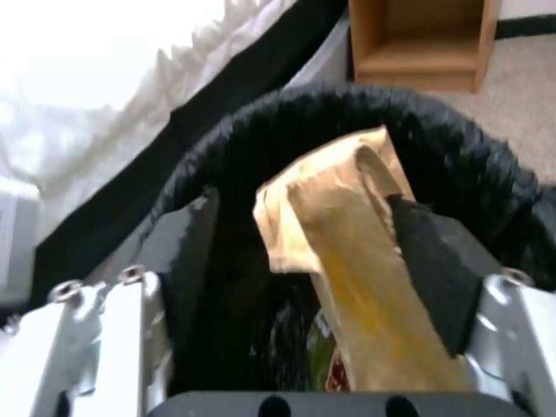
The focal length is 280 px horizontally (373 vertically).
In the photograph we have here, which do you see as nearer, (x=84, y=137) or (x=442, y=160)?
(x=442, y=160)

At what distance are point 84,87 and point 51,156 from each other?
0.09 meters

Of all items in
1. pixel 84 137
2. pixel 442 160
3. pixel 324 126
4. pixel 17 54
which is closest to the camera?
pixel 442 160

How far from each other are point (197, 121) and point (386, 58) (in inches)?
29.48

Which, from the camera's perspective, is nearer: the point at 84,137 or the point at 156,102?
the point at 84,137

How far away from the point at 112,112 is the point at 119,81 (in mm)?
38

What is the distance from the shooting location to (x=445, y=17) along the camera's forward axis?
41.80 inches

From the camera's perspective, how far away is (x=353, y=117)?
209mm

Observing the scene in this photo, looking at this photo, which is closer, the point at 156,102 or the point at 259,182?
the point at 259,182

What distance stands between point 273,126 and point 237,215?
0.06m

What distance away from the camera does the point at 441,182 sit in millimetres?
189

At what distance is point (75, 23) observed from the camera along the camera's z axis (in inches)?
15.76

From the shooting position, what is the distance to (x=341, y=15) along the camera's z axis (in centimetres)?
99.2

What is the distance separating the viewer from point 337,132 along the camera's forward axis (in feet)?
0.71

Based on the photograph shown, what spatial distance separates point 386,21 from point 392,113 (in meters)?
1.17

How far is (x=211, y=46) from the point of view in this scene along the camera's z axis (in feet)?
1.89

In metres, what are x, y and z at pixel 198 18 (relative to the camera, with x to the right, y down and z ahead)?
(-0.153, -0.277, 0.541)

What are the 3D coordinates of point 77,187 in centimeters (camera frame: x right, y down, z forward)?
(-30.9, -2.6, 43.3)

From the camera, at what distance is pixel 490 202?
0.17 metres

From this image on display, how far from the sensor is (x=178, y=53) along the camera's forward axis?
514 millimetres

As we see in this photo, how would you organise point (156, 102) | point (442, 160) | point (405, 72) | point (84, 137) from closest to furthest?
1. point (442, 160)
2. point (84, 137)
3. point (156, 102)
4. point (405, 72)

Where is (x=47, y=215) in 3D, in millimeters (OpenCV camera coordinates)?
(-334, 6, 406)

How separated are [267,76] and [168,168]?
32.4 cm
